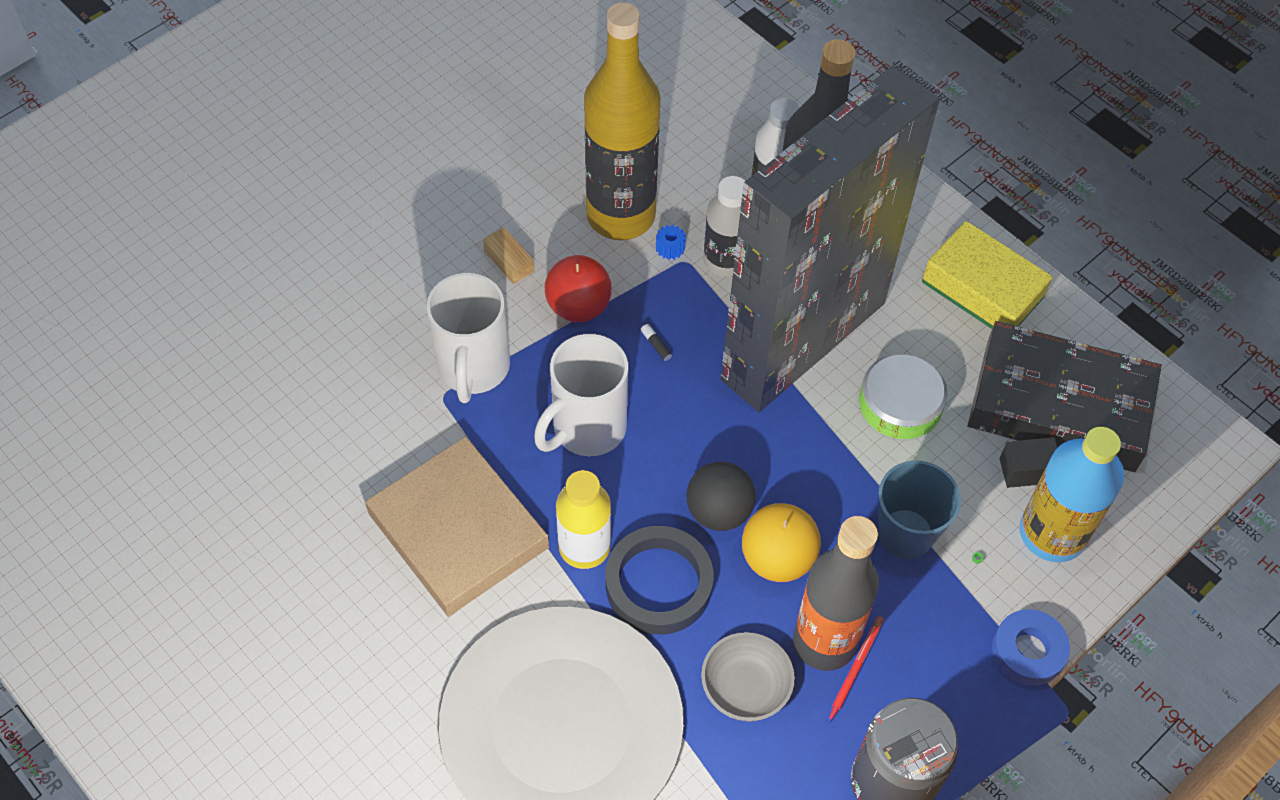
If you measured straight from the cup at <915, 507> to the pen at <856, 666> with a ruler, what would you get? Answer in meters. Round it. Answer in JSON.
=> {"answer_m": 0.2}
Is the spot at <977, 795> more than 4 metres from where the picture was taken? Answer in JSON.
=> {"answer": false}
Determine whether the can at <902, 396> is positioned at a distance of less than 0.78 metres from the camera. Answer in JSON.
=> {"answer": false}
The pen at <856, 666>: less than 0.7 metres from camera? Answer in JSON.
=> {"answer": false}
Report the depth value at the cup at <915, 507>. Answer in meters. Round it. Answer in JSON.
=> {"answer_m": 1.5}
